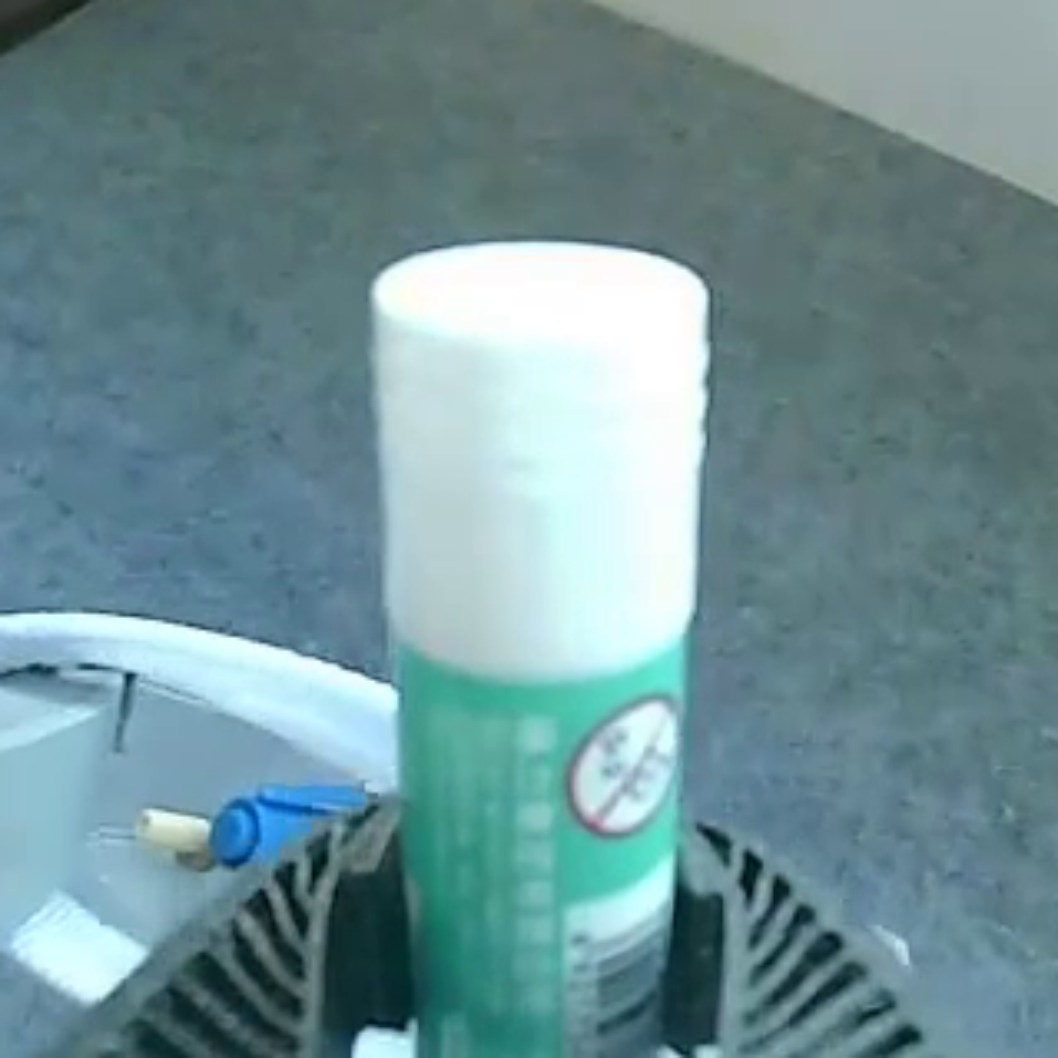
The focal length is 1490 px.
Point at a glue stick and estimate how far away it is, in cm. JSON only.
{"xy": [545, 369], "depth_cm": 9.5}
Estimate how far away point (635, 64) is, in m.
0.598
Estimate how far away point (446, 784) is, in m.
0.110
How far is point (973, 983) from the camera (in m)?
0.360
